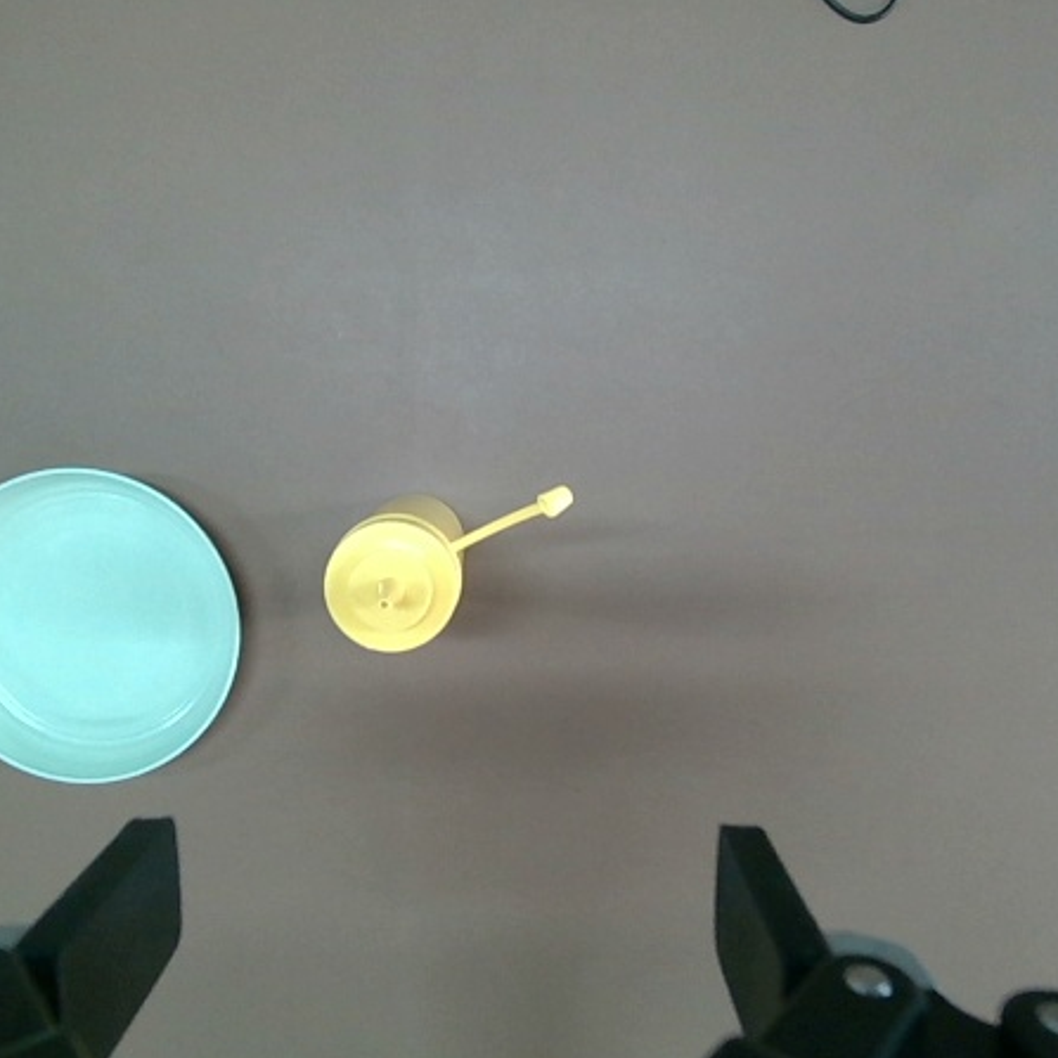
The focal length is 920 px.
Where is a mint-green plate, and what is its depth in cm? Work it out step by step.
Pixel: (76, 611)
Edges: (80, 469), (80, 782)
Span in pixels = 782 − 469 = 313 px
True span ≈ 19.7 cm
Depth = focal length × true span / span in pixels = 920 × 19.7 / 313 = 57.9 cm
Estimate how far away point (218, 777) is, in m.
0.600
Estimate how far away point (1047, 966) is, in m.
0.617
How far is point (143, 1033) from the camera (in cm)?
61.8
